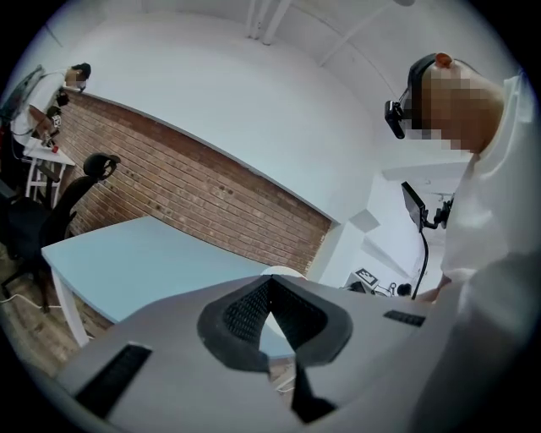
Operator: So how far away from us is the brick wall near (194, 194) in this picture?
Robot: about 34.2 in
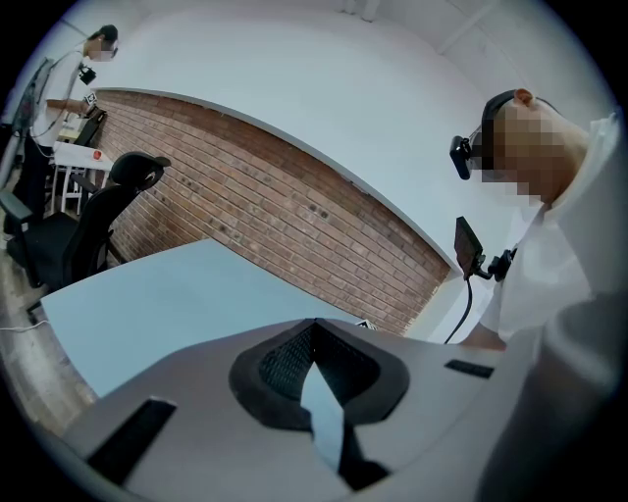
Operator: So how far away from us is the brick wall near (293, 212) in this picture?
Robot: about 30.3 in
